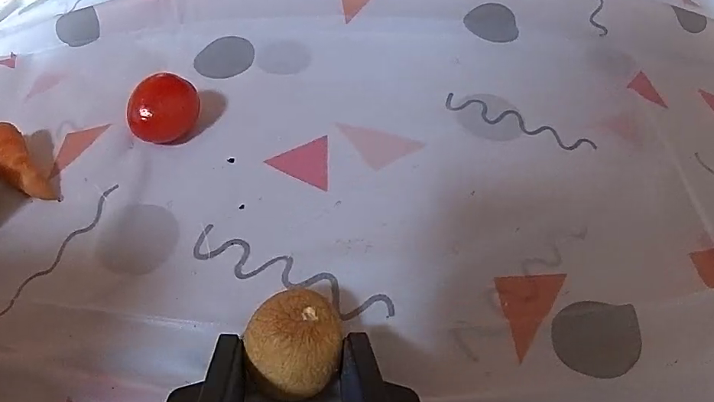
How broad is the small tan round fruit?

2.5 centimetres

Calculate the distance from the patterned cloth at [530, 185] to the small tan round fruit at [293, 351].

10.7 centimetres

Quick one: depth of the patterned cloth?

15.4 centimetres

